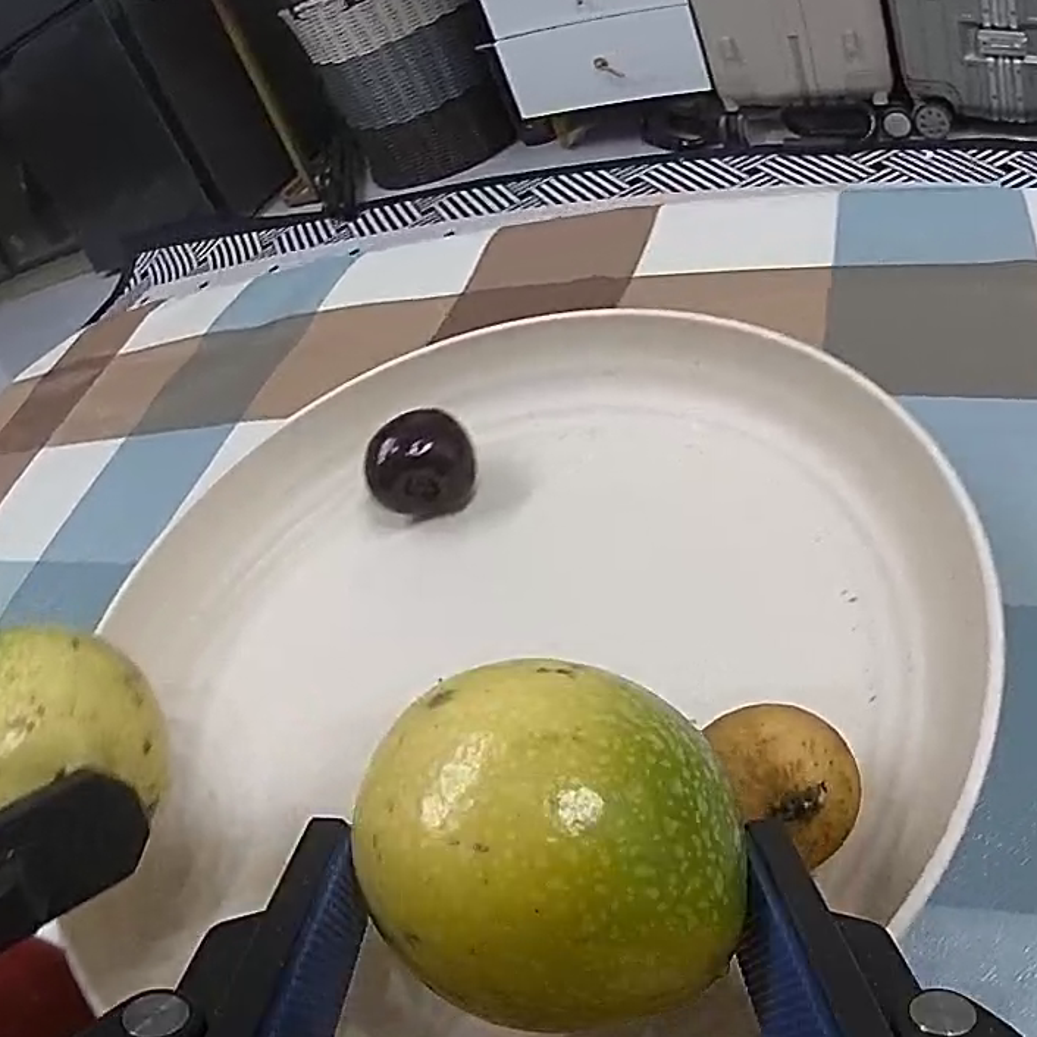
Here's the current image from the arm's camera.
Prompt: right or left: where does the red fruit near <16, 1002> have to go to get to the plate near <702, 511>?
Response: right

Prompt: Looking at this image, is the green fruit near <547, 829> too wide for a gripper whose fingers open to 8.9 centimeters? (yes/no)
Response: no

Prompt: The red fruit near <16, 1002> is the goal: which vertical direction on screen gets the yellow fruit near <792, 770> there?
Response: down

